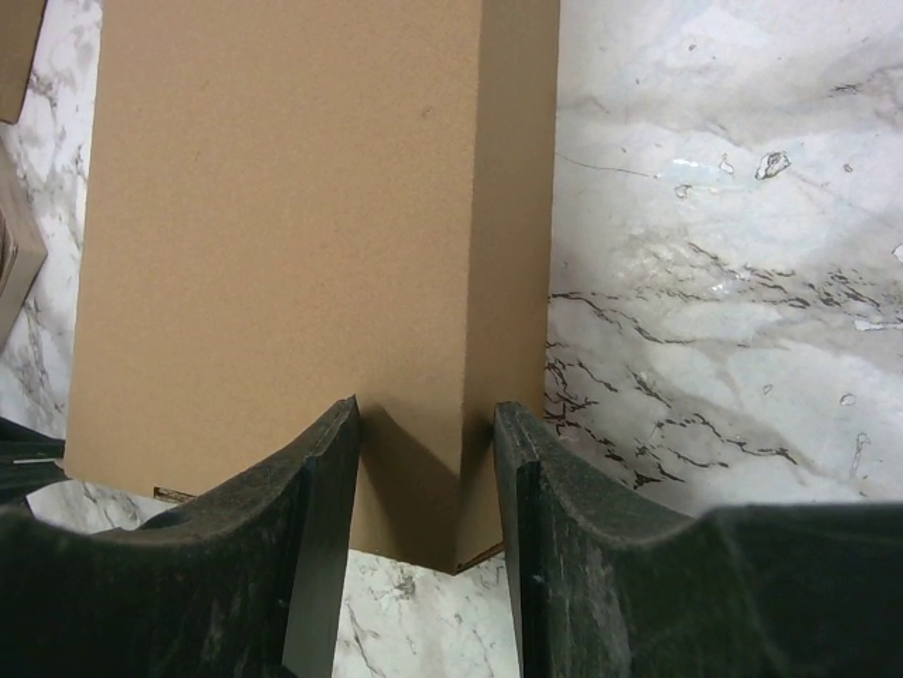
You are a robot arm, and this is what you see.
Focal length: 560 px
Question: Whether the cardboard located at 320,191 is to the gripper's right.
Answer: No

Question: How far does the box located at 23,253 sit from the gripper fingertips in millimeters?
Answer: The box located at 23,253 sits 407 millimeters from the gripper's fingertips.

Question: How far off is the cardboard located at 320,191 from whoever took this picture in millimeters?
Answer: The depth of the cardboard located at 320,191 is 164 millimeters.

